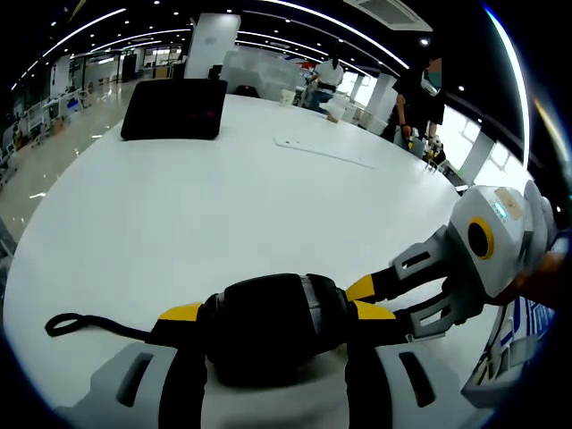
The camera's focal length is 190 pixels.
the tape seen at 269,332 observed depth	69 mm
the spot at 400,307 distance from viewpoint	185 mm
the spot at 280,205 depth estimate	262 mm
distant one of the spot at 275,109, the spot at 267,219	The spot at 275,109
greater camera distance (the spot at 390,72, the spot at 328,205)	The spot at 390,72
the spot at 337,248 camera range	231 mm
